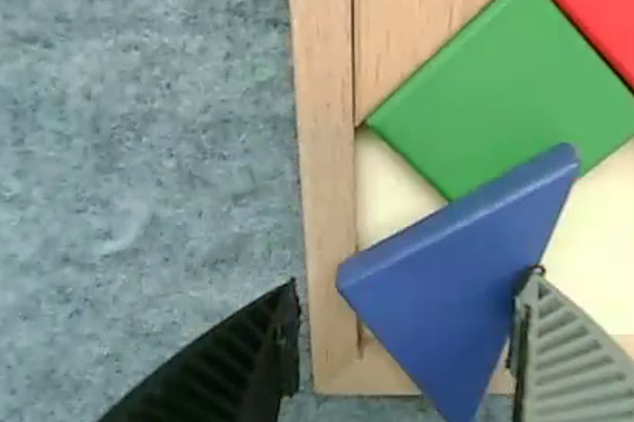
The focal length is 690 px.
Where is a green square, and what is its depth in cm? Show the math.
Position in the image: (516, 87)
Opposite edges: (437, 189), (588, 44)
Size in the image = √((588 − 437)² + (189 − 44)²) = 209 px
True size ≈ 3.4 cm
Distance from the camera = focal length × true size / size in the image = 690 × 3.4 / 209 = 11.2 cm
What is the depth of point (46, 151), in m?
0.134
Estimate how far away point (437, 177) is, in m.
0.123
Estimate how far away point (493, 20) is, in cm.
11.1
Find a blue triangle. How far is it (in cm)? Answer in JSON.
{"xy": [434, 287], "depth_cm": 12.5}
